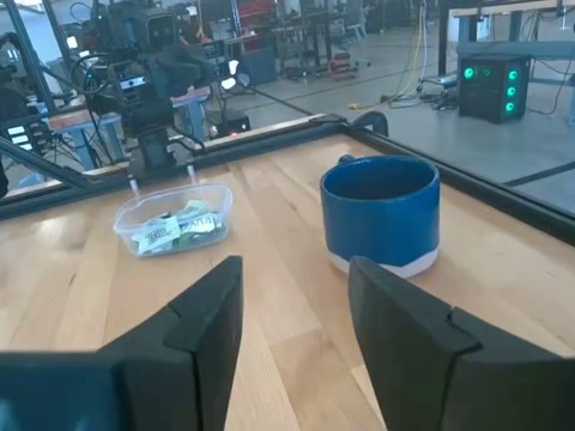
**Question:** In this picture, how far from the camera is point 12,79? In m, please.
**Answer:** 1.870

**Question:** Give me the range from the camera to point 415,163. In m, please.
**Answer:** 0.365

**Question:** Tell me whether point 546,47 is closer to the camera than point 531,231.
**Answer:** no

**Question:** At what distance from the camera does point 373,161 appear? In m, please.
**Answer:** 0.391

